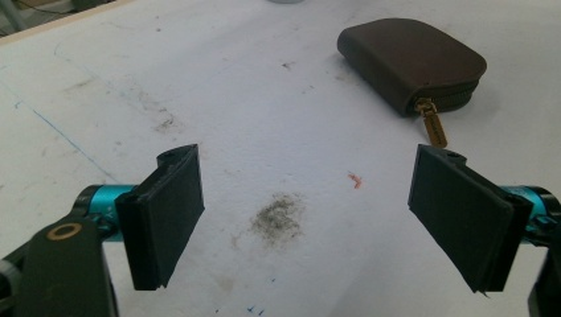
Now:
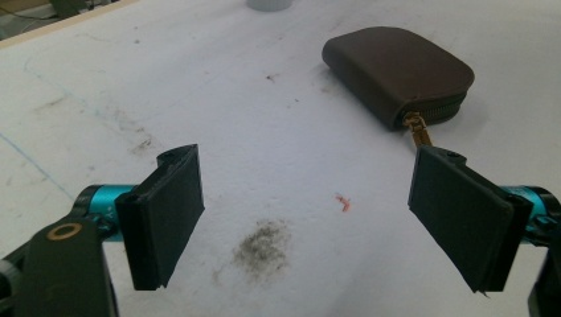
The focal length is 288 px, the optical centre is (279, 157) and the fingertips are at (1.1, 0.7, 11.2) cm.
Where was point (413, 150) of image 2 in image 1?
[424, 136]
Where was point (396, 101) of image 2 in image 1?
[408, 87]
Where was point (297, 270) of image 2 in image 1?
[310, 238]
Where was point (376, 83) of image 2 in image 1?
[389, 71]
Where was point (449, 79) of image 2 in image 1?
[461, 68]
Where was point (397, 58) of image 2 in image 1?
[411, 48]
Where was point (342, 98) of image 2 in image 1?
[355, 85]
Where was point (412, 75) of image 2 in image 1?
[424, 64]
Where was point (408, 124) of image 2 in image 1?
[419, 110]
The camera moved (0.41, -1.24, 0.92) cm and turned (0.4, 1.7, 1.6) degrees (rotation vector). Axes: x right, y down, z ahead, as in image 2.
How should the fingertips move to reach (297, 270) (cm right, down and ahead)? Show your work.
Same point in image 1: (310, 238)
Lens distortion: small
Without the rotation = (310, 238) rotated by (-0.4, -1.7, -1.6) degrees = (304, 239)
Shift in y = 239 − 270 = -31 px
Pixels from centre = 239 − 157 = 82 px
Depth = (focal length × move down − pixels from centre × move ahead) ÷ shift = (288 × (-1.24) − 82 × 0.92) ÷ (-31) = (-357.12 − 75.44) ÷ (-31) = -432.56 ÷ (-31) = 14.0 cm
Right of the camera = (x − centre x) × depth ÷ focal length = (297 − 279) × 14.0 ÷ 288 = 0.9 cm
Down from the camera = (y − centre y) × depth ÷ focal length = (270 − 157) × 14.0 ÷ 288 = 5.5 cm
Offset = (right, down, depth) − fingertips = (0.9, 5.5, 14.0) − (1.1, 0.7, 11.2) = (-0.2, 4.8, 2.8) cm
If I closed now, would that point be between the fingertips? no
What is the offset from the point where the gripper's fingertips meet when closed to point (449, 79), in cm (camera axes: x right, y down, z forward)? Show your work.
Same point in image 1: (461, 68)
Lens distortion: small, but the point shifts too little to triangulate reliably
Depth by eye ≈ 21.1 cm
Right of the camera ≈ 12.6 cm
Down from the camera ≈ -5.8 cm
Offset = (right, down, depth) − fingertips = (12.6, -5.8, 21.1) − (1.1, 0.7, 11.2) = (11.5, -6.5, 9.9) cm
If I closed now, would that point be between the fingertips? no
